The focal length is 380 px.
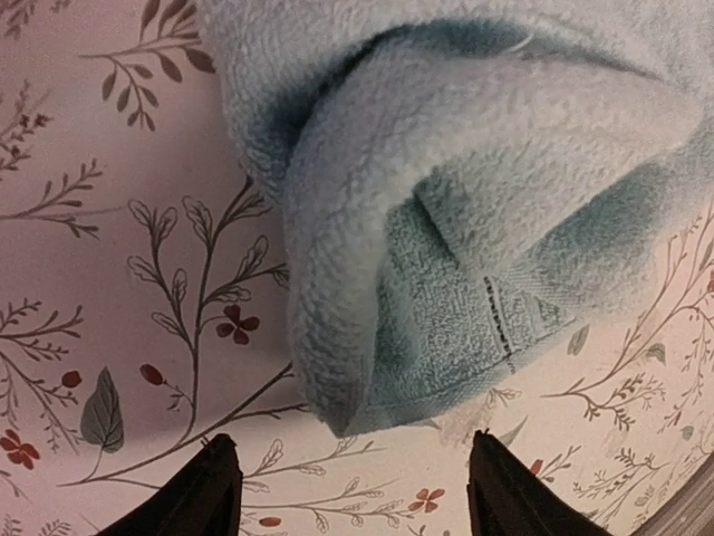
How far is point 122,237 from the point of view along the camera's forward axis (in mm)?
97

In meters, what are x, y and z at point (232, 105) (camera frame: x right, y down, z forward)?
(-0.029, -0.038, 0.083)

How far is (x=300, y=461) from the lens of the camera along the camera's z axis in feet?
0.39

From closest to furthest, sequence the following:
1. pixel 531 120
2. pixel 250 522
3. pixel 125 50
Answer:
pixel 531 120, pixel 125 50, pixel 250 522

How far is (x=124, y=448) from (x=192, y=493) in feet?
0.22

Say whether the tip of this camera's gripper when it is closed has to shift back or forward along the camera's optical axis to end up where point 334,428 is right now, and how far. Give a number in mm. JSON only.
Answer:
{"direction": "back", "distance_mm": 17}

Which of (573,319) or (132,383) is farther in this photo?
(573,319)

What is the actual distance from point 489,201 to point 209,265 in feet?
0.26

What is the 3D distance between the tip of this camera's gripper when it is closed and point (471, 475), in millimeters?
33

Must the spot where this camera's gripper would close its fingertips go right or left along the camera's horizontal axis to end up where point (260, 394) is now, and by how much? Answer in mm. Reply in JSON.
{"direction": "left", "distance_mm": 30}

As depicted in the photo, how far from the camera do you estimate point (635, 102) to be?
0.07 metres

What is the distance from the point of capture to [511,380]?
0.432 feet

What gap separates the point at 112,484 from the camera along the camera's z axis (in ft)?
0.34

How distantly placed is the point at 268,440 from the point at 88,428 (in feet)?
0.21

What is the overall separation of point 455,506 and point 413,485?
0.03 m

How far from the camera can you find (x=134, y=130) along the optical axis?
0.09 m

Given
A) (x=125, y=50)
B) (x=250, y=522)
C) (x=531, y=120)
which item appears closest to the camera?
(x=531, y=120)

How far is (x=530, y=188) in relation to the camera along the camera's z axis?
0.09m

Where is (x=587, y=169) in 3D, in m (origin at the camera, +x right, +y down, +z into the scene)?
(0.064, -0.025, 0.088)

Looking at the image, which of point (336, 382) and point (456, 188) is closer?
point (336, 382)

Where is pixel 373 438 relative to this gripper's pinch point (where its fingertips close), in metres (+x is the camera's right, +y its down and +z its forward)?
(0.006, 0.009, 0.029)

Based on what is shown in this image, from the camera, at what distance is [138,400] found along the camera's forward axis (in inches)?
4.08

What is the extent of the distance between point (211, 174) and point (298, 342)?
0.202ft

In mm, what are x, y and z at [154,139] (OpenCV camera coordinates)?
(-58, -36, 96)

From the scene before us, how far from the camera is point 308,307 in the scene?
0.06 meters

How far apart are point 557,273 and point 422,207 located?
5.3 centimetres

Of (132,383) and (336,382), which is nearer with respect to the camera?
(336,382)
